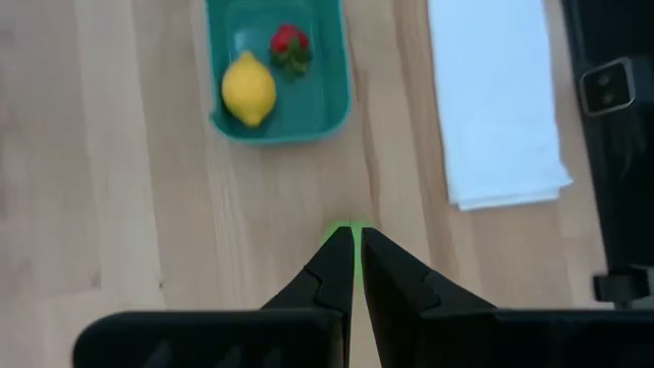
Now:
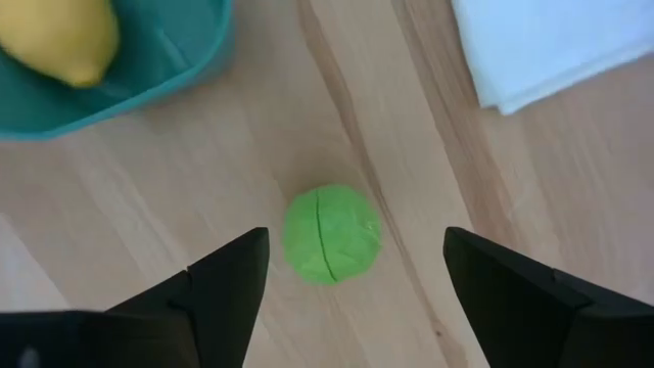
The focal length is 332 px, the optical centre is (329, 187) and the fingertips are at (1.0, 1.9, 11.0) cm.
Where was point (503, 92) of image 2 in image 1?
[462, 197]
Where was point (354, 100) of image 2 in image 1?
[380, 182]
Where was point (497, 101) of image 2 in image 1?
[458, 201]
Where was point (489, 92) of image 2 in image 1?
[455, 195]
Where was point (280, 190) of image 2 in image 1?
[322, 219]
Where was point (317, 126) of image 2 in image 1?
[355, 190]
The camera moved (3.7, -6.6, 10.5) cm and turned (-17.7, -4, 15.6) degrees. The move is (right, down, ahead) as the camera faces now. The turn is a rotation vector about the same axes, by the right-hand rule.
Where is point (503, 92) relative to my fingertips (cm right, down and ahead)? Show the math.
Same point in image 1: (462, 197)
Lens distortion: small
Corrected for the turn = (462, 197) rotated by (17.7, 4, -15.6) degrees = (481, 48)
Shift in y = 48 − 92 = -44 px
Pixels from centre = 48 − 187 = -139 px
Depth = (focal length × move down − pixels from centre × move ahead) ÷ shift = (332 × (-6.6) − (-139) × 10.5) ÷ (-44) = (-2191.2 − (-1459.5)) ÷ (-44) = -731.7 ÷ (-44) = 16.6 cm
Right of the camera = (x − centre x) × depth ÷ focal length = (503 − 329) × 16.6 ÷ 332 = 8.7 cm
Down from the camera = (y − centre y) × depth ÷ focal length = (92 − 187) × 16.6 ÷ 332 = -4.8 cm
Offset = (right, down, depth) − fingertips = (8.7, -4.8, 16.6) − (1.0, 1.9, 11.0) = (7.7, -6.7, 5.6) cm
Between the fingers? no
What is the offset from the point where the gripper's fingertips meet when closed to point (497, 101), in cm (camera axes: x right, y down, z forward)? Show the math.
Same point in image 1: (458, 201)
Lens distortion: small
Corrected for the turn = (458, 201) rotated by (17.7, 4, -15.6) degrees = (477, 54)
Shift in y = 54 − 101 = -47 px
Pixels from centre = 54 − 187 = -133 px
Depth = (focal length × move down − pixels from centre × move ahead) ÷ shift = (332 × (-6.6) − (-133) × 10.5) ÷ (-47) = (-2191.2 − (-1396.5)) ÷ (-47) = -794.7 ÷ (-47) = 16.9 cm
Right of the camera = (x − centre x) × depth ÷ focal length = (497 − 329) × 16.9 ÷ 332 = 8.6 cm
Down from the camera = (y − centre y) × depth ÷ focal length = (101 − 187) × 16.9 ÷ 332 = -4.4 cm
Offset = (right, down, depth) − fingertips = (8.6, -4.4, 16.9) − (1.0, 1.9, 11.0) = (7.6, -6.3, 5.9) cm
Between the fingers? no
